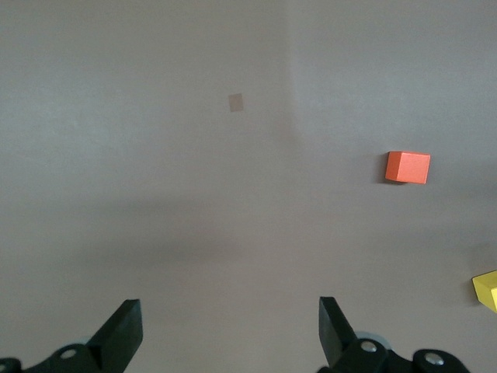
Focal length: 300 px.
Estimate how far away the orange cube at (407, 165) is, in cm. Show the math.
Physical size ≈ 4.9 cm
Opposite edges: (406, 183), (409, 153)
Size in pixels = √((409 − 406)² + (183 − 153)²) = 30 px
Distance from the camera = focal length × physical size / size in pixels = 300 × 4.9 / 30 = 49.0 cm
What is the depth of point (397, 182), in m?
0.533
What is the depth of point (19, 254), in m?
0.573
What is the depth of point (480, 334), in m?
0.567
